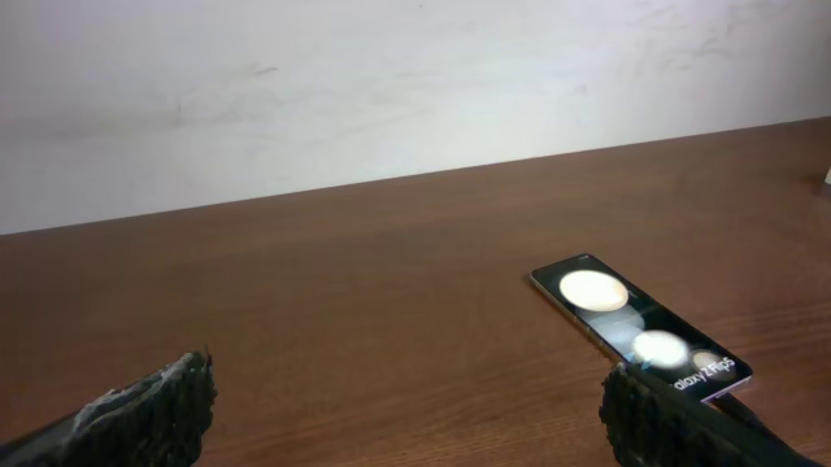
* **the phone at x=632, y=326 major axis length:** 17 centimeters
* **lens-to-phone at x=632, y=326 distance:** 33 centimeters
